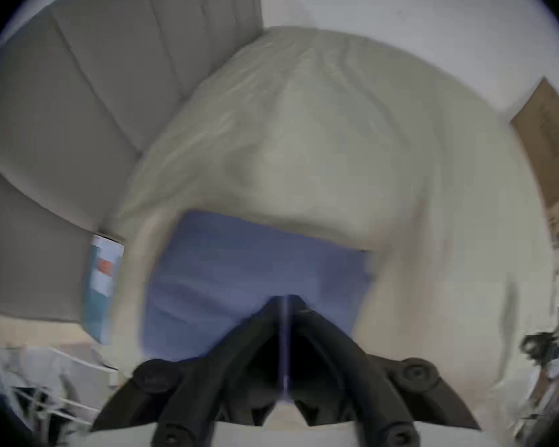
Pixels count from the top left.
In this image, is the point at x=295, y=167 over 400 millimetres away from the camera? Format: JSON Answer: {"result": false}
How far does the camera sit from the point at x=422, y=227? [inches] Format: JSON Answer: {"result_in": 9.1}
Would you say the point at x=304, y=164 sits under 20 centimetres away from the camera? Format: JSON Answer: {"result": false}
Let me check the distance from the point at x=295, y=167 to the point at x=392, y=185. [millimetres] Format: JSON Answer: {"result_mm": 153}
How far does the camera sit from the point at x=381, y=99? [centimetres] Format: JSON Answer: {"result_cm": 32.6}
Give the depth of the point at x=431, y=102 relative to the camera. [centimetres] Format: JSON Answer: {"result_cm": 34.8}
